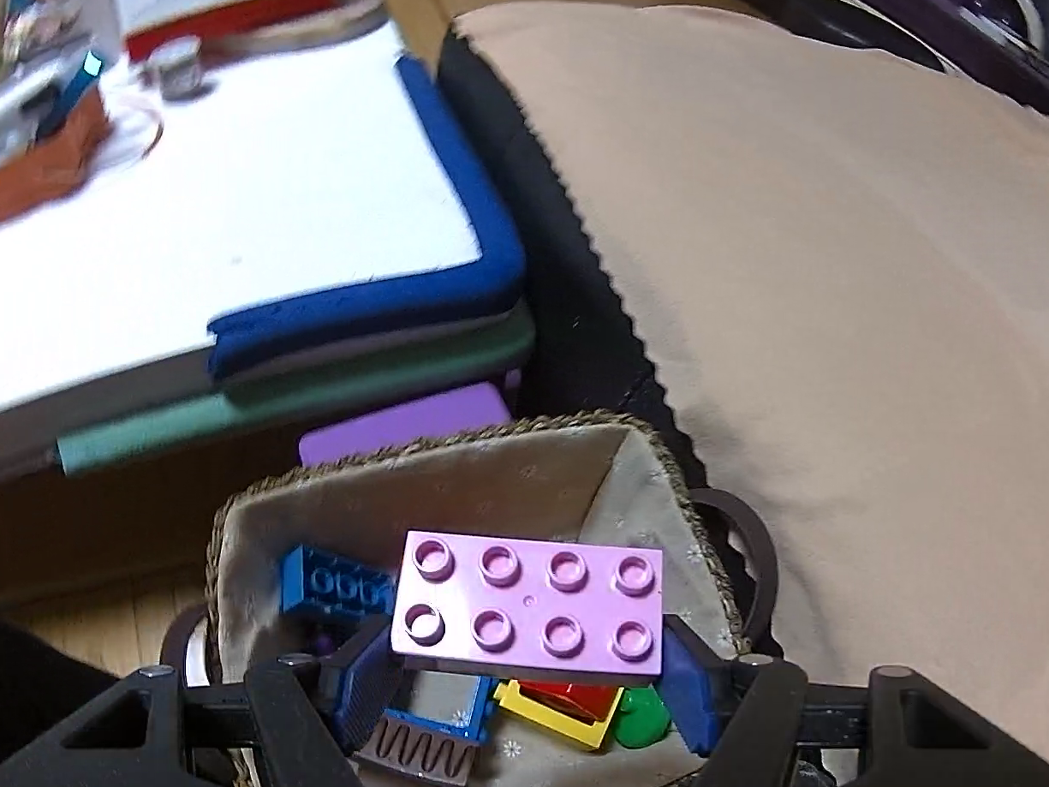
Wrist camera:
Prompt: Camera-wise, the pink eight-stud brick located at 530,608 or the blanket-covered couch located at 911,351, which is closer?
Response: the pink eight-stud brick

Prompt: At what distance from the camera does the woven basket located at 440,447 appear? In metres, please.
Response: approx. 0.301 metres

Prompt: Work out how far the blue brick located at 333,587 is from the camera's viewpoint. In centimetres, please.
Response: approx. 30.7 centimetres

